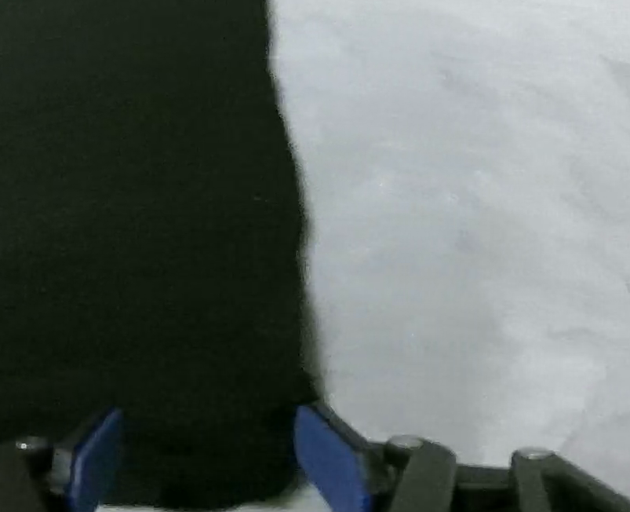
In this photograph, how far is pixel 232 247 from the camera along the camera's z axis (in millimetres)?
234

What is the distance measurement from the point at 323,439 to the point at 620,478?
0.108 m

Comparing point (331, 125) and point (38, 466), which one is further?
point (331, 125)

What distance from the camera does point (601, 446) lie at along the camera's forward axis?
162mm

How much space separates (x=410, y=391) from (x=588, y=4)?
9.73 inches

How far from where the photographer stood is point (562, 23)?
11.00 inches

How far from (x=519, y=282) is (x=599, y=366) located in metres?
0.043

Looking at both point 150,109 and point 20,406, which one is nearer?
point 20,406

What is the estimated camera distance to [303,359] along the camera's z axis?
0.652ft

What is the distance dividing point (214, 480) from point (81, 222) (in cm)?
14.5

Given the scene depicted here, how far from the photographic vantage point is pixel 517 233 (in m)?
0.214

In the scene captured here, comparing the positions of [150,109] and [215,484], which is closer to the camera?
[215,484]

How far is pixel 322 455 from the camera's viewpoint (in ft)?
0.373

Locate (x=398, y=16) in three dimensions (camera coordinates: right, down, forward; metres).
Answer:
(0.051, -0.135, 0.309)

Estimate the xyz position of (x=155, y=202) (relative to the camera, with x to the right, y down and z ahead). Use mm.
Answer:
(-72, -25, 258)

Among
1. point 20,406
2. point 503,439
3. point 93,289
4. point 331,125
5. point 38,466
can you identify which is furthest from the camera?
point 331,125

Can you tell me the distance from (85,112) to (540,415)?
0.290m

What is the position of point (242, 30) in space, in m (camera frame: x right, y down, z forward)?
(-0.040, -0.136, 0.330)

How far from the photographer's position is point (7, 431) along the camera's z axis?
0.613 feet

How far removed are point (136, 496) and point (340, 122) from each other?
7.25 inches

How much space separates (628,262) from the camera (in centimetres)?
19.6

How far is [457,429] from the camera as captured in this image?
176mm

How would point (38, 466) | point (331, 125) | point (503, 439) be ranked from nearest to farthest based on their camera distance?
point (38, 466)
point (503, 439)
point (331, 125)
